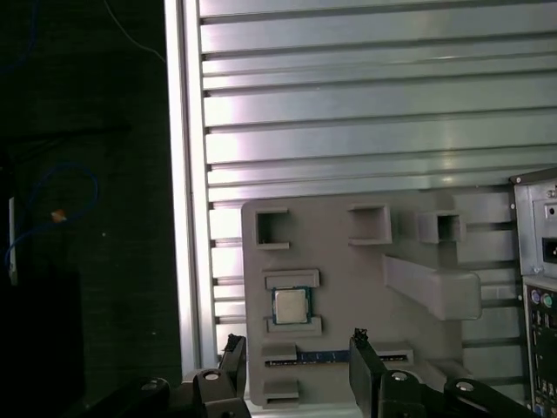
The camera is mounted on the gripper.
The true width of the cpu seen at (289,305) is 4 centimeters.
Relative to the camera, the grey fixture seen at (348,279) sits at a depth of 35 centimeters.
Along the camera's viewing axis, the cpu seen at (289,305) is 34 centimeters out.
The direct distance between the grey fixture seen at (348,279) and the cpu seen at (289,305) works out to 7 centimeters.
